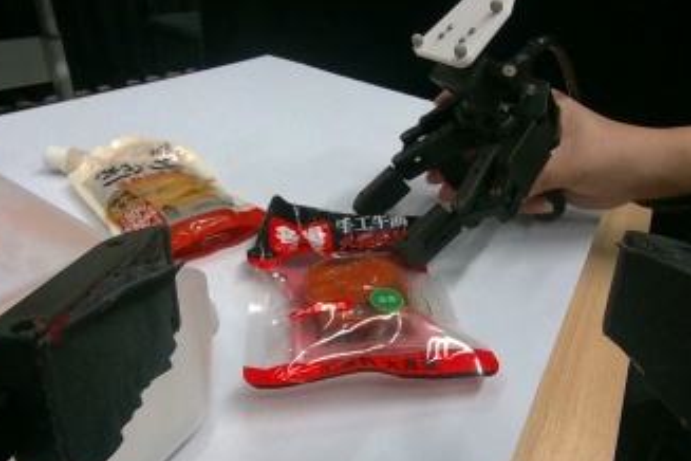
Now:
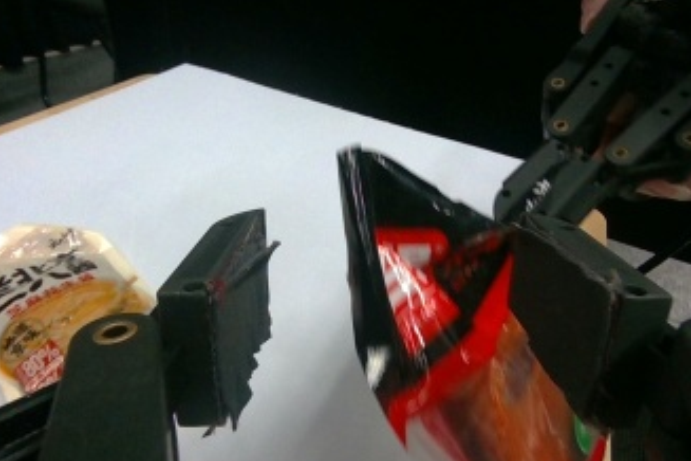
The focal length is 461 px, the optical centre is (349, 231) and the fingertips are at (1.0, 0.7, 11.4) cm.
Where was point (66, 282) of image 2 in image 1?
[161, 171]
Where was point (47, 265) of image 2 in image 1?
[147, 163]
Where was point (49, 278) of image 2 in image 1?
[148, 168]
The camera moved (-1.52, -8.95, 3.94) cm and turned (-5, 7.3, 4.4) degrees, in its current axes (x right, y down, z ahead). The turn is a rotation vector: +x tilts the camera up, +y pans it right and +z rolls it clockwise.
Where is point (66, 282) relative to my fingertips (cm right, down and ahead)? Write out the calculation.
Same point in image 1: (161, 171)
Lens distortion: small
Corrected for the turn = (161, 171) rotated by (5, -7.3, -4.4) degrees = (79, 142)
Disparity in y = 142 - 282 = -140 px
Pixels from centre = 142 - 231 = -89 px
Depth = (focal length · move down - pixels from centre · move ahead) / disparity = (461 · (-8.95) - (-89) · 3.94) / (-140) = (-4125.95 - (-350.66)) / (-140) = -3775.29 / (-140) = 27.0 cm
Right of the camera = (x - centre x) · depth / focal length = (66 - 349) · 27.0 / 461 = -16.6 cm
Down from the camera = (y - centre y) · depth / focal length = (282 - 231) · 27.0 / 461 = 3.0 cm
Offset = (right, down, depth) - fingertips = (-16.6, 3.0, 27.0) - (1.0, 0.7, 11.4) = (-17.6, 2.3, 15.6) cm
If I closed now, would that point be between the fingertips? no
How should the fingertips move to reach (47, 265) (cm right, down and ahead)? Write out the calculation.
Same point in image 1: (147, 163)
Lens distortion: small
Corrected for the turn = (147, 163) rotated by (5, -7.3, -4.4) degrees = (62, 135)
Disparity in y = 135 - 265 = -130 px
Pixels from centre = 135 - 231 = -96 px
Depth = (focal length · move down - pixels from centre · move ahead) / disparity = (461 · (-8.95) - (-96) · 3.94) / (-130) = (-4125.95 - (-378.24)) / (-130) = -3747.71 / (-130) = 28.8 cm
Right of the camera = (x - centre x) · depth / focal length = (47 - 349) · 28.8 / 461 = -18.9 cm
Down from the camera = (y - centre y) · depth / focal length = (265 - 231) · 28.8 / 461 = 2.1 cm
Offset = (right, down, depth) - fingertips = (-18.9, 2.1, 28.8) - (1.0, 0.7, 11.4) = (-19.9, 1.4, 17.4) cm
If I closed now, would that point be between the fingertips? no
